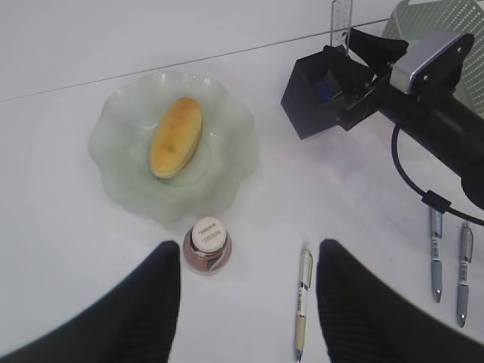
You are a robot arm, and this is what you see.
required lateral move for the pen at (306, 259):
Right
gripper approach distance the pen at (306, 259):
32 centimeters
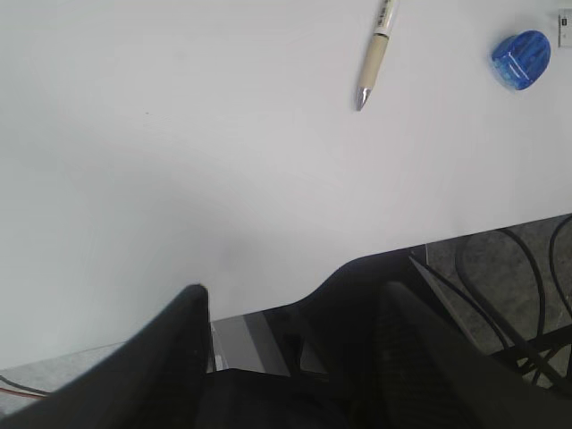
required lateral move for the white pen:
Right
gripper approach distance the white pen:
23 centimeters
